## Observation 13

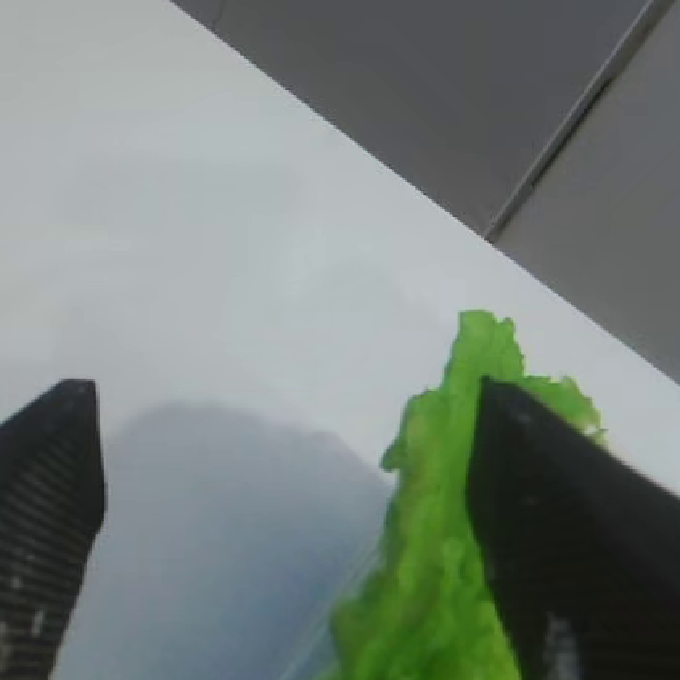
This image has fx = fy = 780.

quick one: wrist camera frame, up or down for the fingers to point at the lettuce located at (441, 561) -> down
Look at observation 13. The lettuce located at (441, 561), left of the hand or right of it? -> right
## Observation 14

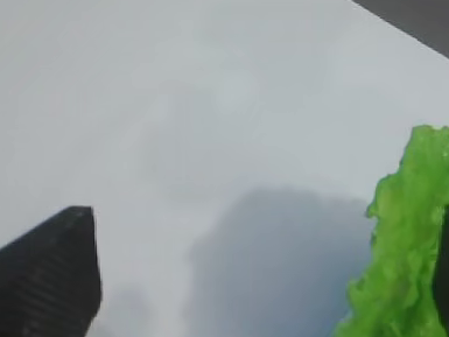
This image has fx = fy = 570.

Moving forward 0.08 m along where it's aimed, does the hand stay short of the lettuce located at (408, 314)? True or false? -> false
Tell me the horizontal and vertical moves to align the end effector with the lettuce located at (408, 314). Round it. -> right 0.05 m, down 0.06 m
